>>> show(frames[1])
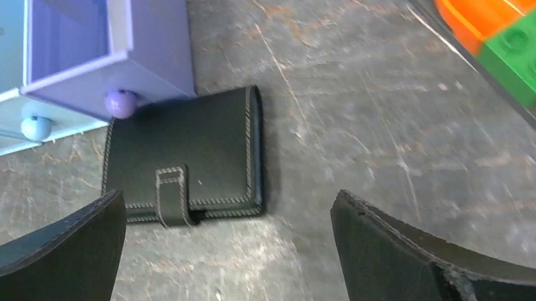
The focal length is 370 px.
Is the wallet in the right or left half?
left
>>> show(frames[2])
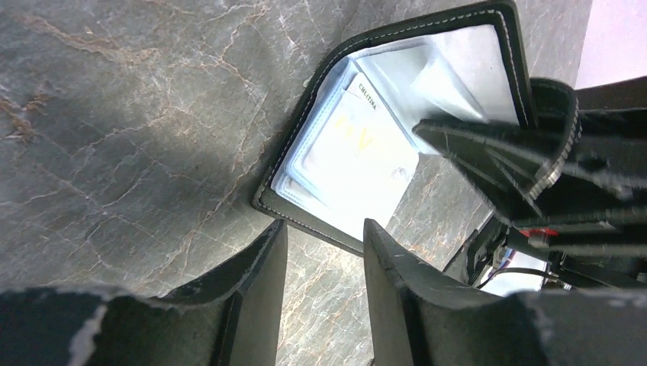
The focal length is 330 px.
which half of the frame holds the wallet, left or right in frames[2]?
right
